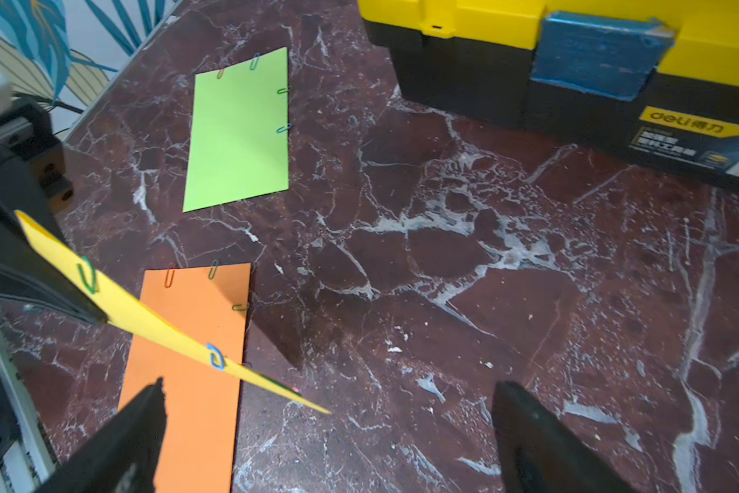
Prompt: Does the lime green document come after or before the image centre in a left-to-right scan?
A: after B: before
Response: B

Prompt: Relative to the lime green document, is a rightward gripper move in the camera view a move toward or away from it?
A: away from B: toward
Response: A

